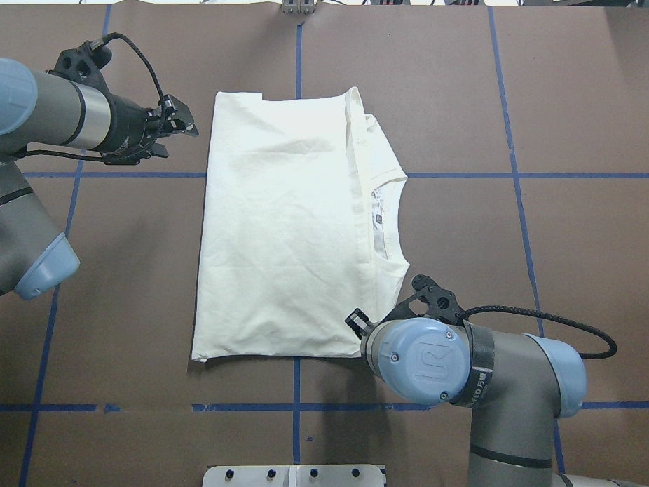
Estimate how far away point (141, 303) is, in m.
0.815
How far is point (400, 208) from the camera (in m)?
0.877
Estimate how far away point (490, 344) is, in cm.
46.8
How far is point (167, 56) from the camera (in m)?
0.988
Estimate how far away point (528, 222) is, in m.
0.866
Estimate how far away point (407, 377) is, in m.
0.436
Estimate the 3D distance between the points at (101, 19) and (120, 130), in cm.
57.1
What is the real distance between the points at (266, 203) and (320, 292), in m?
0.186
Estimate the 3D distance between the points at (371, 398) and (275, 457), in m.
0.169
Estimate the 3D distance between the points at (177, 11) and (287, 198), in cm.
49.5
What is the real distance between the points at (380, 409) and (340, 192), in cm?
37.2
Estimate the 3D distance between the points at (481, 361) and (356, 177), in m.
0.483
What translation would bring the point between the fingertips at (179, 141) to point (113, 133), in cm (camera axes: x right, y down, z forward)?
-3.7, 2.1, -16.3
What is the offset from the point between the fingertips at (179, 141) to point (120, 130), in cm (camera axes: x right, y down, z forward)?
-2.8, 1.9, -16.6
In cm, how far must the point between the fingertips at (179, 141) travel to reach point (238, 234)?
18.3
